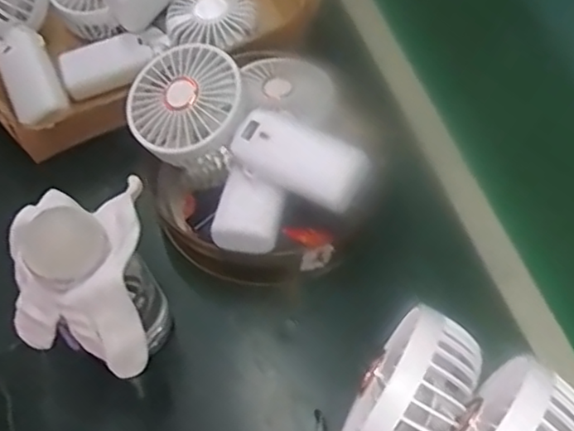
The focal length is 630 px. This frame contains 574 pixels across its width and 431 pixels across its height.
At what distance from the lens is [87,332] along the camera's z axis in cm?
36.5

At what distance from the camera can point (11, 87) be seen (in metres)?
0.59

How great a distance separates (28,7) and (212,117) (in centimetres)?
23.0

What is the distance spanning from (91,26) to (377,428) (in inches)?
18.13

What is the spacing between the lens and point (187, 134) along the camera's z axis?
46.3cm

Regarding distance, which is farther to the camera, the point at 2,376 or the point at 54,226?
the point at 2,376

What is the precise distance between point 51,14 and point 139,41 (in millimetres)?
100

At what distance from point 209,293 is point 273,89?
0.563 ft

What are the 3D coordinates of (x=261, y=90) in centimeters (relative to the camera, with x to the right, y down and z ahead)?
(-2.0, -9.9, 50.8)

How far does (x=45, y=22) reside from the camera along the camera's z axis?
1.971ft

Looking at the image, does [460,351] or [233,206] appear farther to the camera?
[233,206]

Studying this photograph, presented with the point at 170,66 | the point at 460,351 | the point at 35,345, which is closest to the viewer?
the point at 460,351

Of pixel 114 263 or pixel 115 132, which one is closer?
pixel 114 263

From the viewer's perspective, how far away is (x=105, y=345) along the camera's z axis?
365 millimetres

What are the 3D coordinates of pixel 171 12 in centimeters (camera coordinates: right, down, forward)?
(-10.2, -18.1, 57.5)

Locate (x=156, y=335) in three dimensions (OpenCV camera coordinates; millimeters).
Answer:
(-92, 85, 450)

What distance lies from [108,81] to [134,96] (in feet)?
0.37

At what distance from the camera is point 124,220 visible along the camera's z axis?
14.43 inches

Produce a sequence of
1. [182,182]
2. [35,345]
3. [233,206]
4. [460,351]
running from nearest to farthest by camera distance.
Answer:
[460,351] → [35,345] → [233,206] → [182,182]

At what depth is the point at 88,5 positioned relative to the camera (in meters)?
0.60

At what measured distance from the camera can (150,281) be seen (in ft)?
1.40

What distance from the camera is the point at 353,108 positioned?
51.2 cm

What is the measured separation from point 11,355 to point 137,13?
12.35 inches
